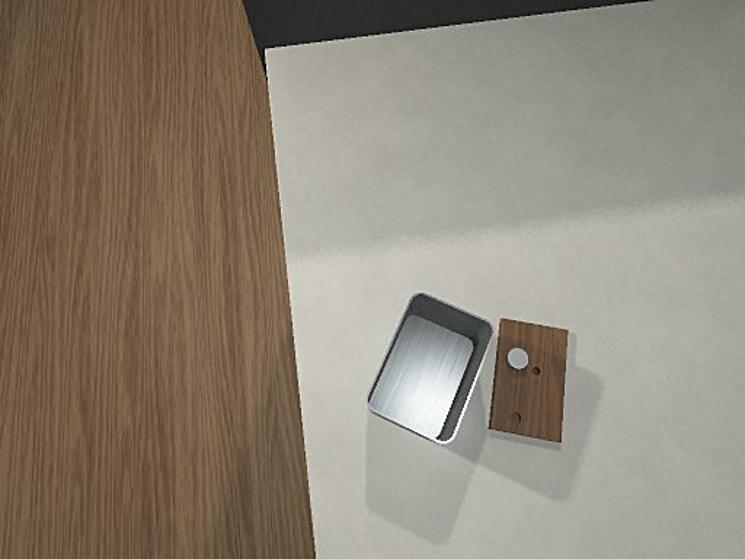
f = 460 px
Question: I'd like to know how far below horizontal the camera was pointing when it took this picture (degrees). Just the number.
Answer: 72

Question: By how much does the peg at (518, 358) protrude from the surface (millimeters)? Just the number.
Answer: 9

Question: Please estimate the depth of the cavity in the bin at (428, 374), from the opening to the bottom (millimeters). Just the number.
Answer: 90

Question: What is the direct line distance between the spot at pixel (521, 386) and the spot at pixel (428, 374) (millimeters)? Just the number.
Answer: 103

